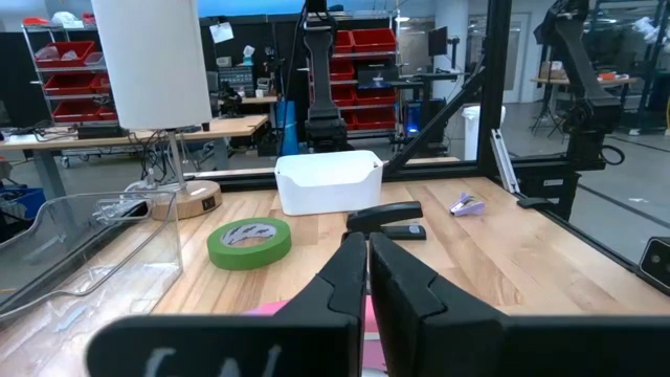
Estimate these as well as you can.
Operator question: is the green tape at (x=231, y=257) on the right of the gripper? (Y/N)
N
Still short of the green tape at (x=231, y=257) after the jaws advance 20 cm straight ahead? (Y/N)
Y
